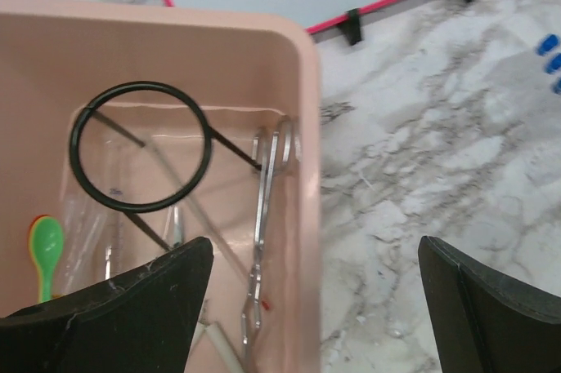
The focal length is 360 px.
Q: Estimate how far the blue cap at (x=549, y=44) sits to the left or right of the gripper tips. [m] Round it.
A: Taken left-right from the claw, the blue cap at (x=549, y=44) is located 0.20 m to the right.
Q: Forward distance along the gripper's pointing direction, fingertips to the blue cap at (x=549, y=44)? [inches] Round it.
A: The remaining forward travel before the fingers are even with the blue cap at (x=549, y=44) is 9 in.
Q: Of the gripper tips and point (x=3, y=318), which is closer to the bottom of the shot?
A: Point (x=3, y=318) is closer to the bottom edge than the gripper tips.
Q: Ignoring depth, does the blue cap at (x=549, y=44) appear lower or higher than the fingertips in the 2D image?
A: The blue cap at (x=549, y=44) is higher in the 2D image.
